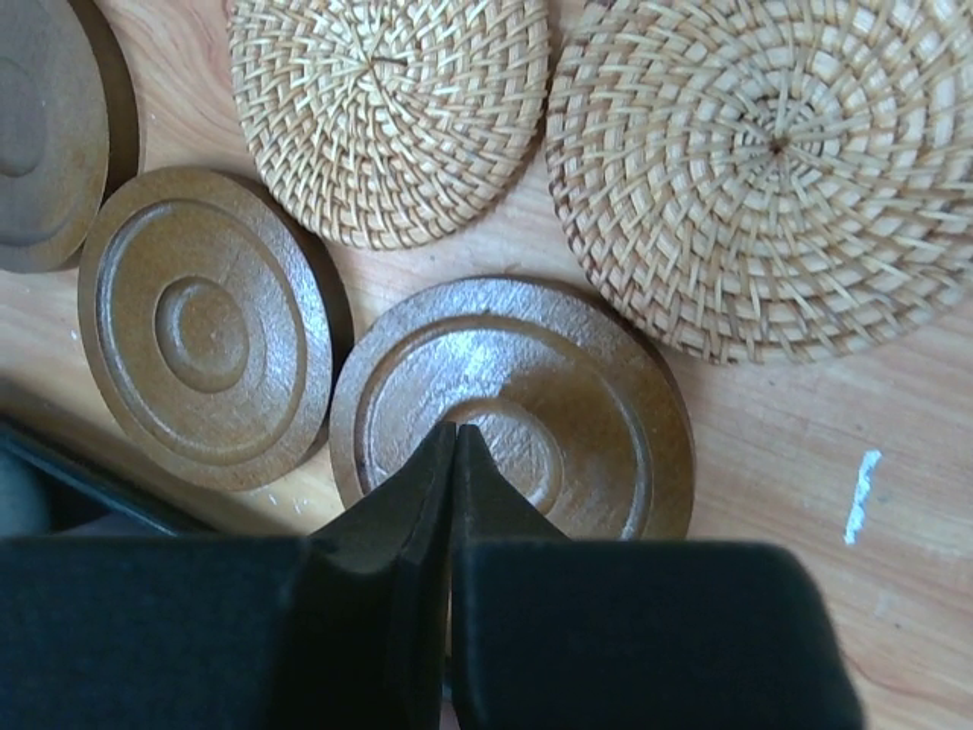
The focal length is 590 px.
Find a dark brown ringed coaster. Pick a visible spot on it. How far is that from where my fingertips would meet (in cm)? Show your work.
Where the fingertips would meet: pixel (456, 438), depth ≈ 14.9 cm
Dark brown ringed coaster: pixel (575, 406), depth ≈ 15.9 cm
Forward = object depth - fingertip depth = 15.9 - 14.9 = 1.0 cm
Right of the fingertips ≈ 3.1 cm
Down from the fingertips ≈ -0.7 cm
Distance = √(forward² + right² + down²) = √(1.0² + 3.1² + (-0.7)²) = 3.3 cm
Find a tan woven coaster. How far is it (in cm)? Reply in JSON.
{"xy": [389, 113], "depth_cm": 16.1}
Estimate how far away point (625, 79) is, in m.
0.14
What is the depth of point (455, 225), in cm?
16.1
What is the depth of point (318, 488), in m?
0.21
